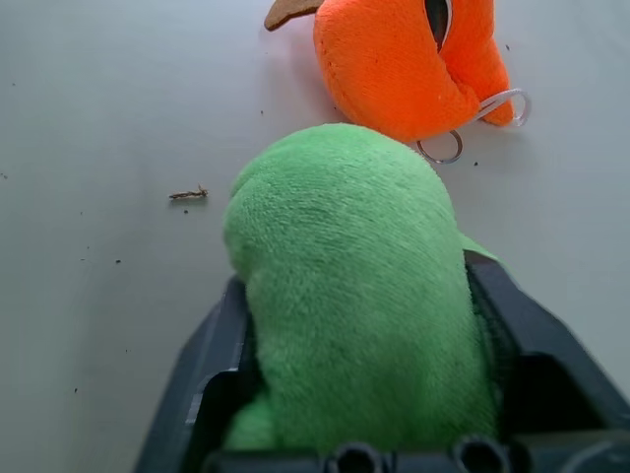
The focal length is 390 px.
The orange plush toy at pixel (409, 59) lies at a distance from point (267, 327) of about 12.0 centimetres.
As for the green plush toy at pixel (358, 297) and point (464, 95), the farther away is point (464, 95).
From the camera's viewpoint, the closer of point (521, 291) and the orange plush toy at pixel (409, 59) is point (521, 291).
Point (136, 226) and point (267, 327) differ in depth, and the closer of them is point (267, 327).
